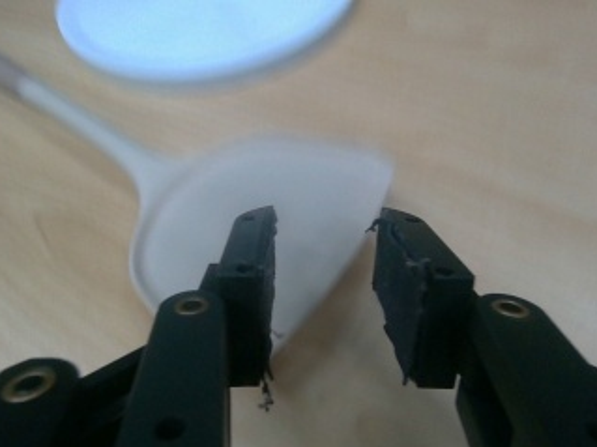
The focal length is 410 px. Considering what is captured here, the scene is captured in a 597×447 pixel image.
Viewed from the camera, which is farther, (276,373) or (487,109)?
(487,109)

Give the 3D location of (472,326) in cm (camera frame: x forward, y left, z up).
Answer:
(7.1, -3.0, -1.8)

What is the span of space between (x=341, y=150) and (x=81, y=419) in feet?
0.567

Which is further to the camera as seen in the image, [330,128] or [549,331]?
[330,128]

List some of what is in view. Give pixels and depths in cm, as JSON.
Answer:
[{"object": "spatula", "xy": [218, 204], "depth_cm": 19.4}, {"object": "blade", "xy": [247, 187], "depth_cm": 19.7}]

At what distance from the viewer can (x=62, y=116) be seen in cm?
23.5

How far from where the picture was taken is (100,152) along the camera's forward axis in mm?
219

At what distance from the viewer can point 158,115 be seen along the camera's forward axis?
0.761ft

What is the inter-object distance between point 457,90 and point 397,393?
0.552ft

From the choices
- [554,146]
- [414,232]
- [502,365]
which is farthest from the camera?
[554,146]

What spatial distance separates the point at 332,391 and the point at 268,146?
122 millimetres

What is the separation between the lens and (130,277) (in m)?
0.179

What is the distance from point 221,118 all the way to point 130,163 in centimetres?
5.6

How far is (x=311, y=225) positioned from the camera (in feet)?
0.597

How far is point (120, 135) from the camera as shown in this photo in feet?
0.737

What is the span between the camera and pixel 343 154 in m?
0.204

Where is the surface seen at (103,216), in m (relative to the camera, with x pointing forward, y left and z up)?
(0.196, 0.096, 0.004)

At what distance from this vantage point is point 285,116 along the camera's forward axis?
0.226 m
